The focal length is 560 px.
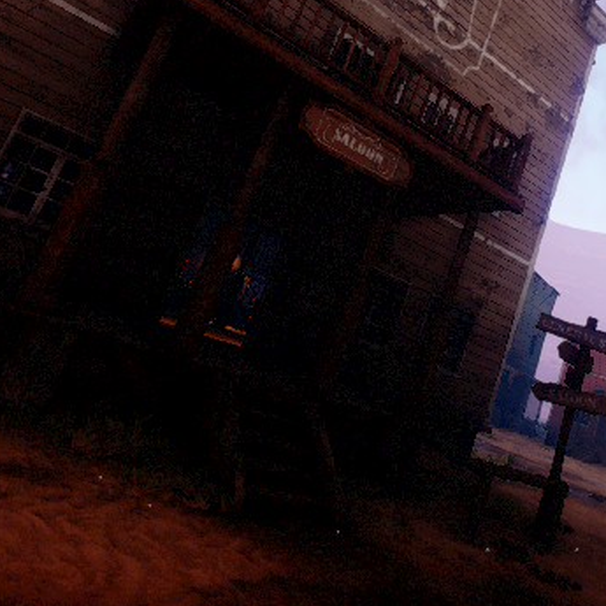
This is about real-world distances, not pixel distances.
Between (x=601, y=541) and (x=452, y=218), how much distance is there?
22.2 feet

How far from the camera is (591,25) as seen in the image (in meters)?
13.1

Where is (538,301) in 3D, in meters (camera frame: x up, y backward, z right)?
(0.17, -40.57, 18.04)

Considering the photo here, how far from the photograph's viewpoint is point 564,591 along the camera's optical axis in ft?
20.4

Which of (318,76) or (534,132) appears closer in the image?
(318,76)

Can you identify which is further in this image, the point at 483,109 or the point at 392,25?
the point at 392,25

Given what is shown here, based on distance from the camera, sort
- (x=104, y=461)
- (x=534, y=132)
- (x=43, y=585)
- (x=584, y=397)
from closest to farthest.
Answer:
(x=43, y=585)
(x=104, y=461)
(x=584, y=397)
(x=534, y=132)

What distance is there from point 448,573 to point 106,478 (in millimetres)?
3271

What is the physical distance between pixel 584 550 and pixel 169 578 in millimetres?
7124

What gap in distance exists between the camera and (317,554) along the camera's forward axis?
512 cm

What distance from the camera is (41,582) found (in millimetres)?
3522

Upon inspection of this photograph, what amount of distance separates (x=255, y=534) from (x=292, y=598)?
3.24 feet

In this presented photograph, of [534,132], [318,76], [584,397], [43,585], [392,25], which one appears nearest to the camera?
[43,585]

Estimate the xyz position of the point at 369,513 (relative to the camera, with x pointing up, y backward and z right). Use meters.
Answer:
(-2.30, -6.57, 0.82)

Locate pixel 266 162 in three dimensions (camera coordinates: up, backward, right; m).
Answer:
(1.86, -7.33, -0.43)

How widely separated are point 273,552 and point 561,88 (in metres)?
13.0

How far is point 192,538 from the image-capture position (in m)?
4.70

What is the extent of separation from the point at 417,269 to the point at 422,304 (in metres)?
0.77

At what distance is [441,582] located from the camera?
5.35 metres

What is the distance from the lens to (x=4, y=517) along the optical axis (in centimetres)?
416

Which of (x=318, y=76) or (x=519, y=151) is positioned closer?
(x=318, y=76)

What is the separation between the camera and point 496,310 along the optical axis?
42.1ft

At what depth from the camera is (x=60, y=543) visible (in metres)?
4.05
